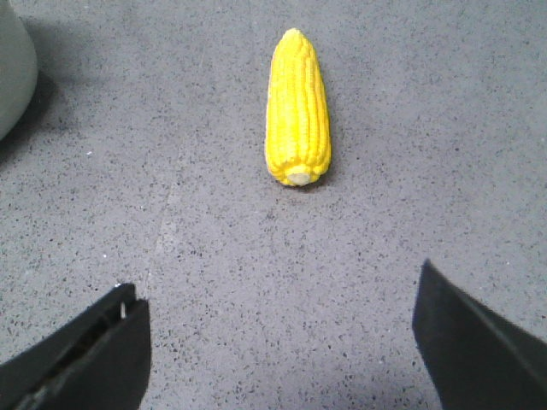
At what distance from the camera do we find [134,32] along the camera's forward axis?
18.52 inches

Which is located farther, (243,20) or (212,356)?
(243,20)

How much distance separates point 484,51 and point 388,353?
326 mm

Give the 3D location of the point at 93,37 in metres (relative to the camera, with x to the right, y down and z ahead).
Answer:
(-0.196, -0.174, 0.469)

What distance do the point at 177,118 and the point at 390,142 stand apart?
0.193 m

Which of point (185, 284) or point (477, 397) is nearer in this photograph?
point (477, 397)

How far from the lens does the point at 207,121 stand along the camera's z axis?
1.270 feet

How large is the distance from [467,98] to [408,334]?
233 millimetres

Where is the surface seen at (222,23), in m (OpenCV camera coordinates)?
(-0.054, -0.193, 0.475)

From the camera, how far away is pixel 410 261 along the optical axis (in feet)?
0.978

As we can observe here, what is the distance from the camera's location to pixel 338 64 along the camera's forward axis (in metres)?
0.427

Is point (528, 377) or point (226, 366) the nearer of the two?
point (528, 377)

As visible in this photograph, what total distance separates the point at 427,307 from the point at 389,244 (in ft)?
0.673

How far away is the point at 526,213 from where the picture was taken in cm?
31.7

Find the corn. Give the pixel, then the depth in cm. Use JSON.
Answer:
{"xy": [298, 106], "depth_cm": 32.9}

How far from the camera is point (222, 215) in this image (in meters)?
0.327

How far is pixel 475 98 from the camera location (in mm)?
389

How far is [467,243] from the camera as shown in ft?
1.000
